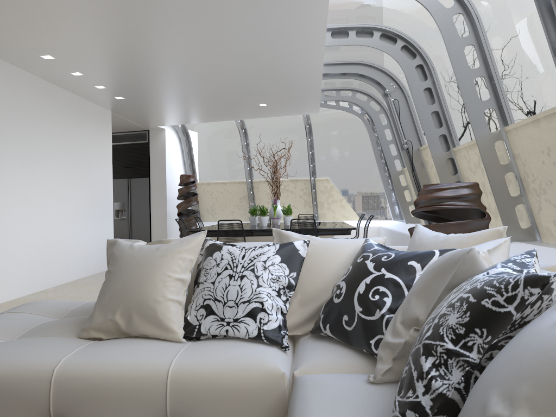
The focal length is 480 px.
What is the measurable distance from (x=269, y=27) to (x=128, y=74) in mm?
2515

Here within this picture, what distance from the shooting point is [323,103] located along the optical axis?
9534 millimetres

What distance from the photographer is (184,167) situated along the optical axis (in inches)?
462

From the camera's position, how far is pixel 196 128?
11557mm

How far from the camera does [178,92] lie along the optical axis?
7562 mm

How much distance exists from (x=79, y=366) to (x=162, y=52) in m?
4.47

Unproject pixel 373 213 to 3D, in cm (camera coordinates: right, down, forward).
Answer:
(217, 12, 1099)

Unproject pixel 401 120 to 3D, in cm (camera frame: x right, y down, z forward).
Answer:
(186, -132, 725)

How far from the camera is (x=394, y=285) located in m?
1.90

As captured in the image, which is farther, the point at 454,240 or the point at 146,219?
the point at 146,219

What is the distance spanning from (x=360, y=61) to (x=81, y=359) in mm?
6335

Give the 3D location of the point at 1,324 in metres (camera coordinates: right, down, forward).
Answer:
(-1.44, 0.61, 2.52)

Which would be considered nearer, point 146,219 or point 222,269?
point 222,269

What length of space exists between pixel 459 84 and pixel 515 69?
0.51m

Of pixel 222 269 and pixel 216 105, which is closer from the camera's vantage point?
pixel 222 269

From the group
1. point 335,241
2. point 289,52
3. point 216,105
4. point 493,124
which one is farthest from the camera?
point 216,105

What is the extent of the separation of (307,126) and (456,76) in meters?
6.54

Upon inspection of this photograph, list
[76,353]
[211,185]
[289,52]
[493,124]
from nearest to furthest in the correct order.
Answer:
[76,353] < [493,124] < [289,52] < [211,185]

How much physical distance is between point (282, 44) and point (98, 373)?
173 inches

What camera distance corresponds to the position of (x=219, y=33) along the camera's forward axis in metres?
5.03

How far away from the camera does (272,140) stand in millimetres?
11185

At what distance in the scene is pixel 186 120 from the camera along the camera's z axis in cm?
1000

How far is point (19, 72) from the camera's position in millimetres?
6127
